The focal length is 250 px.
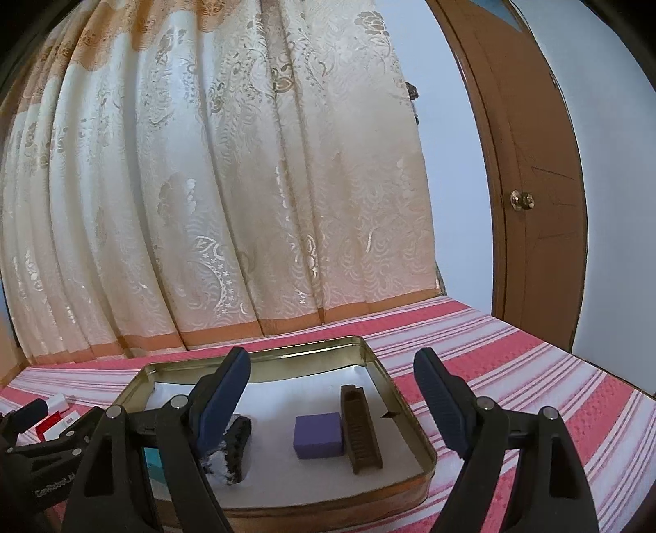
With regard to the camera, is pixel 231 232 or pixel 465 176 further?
pixel 465 176

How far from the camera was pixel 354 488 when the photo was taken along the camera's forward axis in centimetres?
13.6

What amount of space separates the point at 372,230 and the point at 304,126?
20.8 cm

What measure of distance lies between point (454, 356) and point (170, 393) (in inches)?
14.66

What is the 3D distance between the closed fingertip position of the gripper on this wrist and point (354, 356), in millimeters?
174

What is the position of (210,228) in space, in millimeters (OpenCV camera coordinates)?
(-189, -85, 358)

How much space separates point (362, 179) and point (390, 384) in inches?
12.61

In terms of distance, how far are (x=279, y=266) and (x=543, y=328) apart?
39.57 inches

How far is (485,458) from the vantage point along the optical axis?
0.05m

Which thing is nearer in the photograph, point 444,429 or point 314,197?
point 444,429

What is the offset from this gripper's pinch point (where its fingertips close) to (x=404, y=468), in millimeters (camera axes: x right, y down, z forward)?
(53, 103, 16)

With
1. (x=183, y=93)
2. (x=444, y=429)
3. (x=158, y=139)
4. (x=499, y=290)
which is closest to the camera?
(x=444, y=429)

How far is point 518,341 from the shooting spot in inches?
11.12

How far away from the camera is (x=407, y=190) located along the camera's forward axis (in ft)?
1.35

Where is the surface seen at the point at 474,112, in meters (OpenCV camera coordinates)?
(0.396, -0.467, 0.491)

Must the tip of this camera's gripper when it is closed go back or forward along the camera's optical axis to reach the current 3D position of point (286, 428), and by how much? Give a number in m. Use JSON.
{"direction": "forward", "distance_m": 0.080}

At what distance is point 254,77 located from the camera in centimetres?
29.8

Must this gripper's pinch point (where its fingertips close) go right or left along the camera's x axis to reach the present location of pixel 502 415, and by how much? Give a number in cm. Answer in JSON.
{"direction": "right", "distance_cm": 5.5}

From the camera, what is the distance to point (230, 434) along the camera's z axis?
0.17 meters

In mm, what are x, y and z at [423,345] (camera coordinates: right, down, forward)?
(132, 90, 337)

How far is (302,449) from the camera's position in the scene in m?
0.17

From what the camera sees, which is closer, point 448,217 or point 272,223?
point 272,223

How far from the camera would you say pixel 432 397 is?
8.5 cm

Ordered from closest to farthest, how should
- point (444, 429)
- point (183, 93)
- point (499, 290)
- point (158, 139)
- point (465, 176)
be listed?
point (444, 429) → point (183, 93) → point (158, 139) → point (465, 176) → point (499, 290)

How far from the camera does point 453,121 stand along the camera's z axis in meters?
0.49

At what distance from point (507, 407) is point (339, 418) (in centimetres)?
16.8

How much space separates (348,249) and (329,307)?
0.355ft
